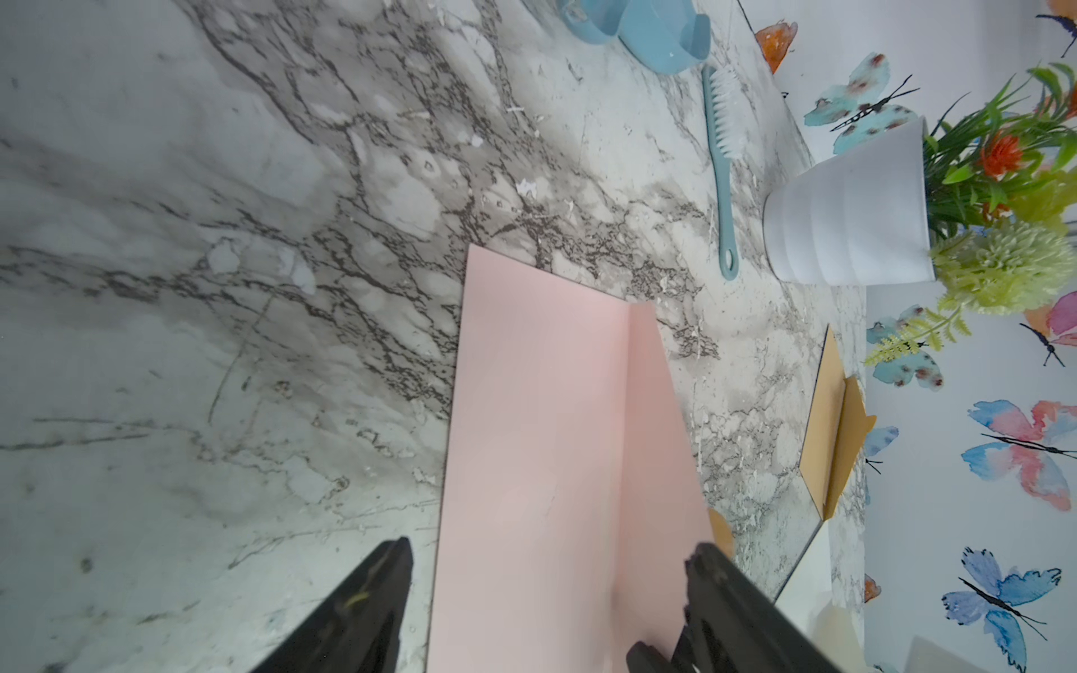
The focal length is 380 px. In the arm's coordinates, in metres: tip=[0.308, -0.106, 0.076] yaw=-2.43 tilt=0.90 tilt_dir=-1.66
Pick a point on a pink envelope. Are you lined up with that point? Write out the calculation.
Pink envelope: at (574, 510)
Spot straight below the gripper: (431, 500)
Gap right in the image: about 0.075 m
Gap up in the image: about -0.019 m
Image right, in the arm's axes = (cos(yaw), sin(yaw)) = (cos(-2.43), sin(-2.43)) = (-0.757, -0.653)
Image up, in the arm's axes = (-sin(yaw), cos(yaw)) = (0.653, -0.757)
Move = gap right * image right + gap up * image up = 0.075 * (-0.757, -0.653) + (-0.019) * (0.653, -0.757) = (-0.069, -0.035) m
New position = tip + move = (0.308, -0.106) + (-0.069, -0.035) = (0.239, -0.141) m
Distance to move = sqrt((-0.069)^2 + (-0.035)^2) = 0.077 m
Lined up (within 0.02 m)? 0.077 >= 0.02, so no
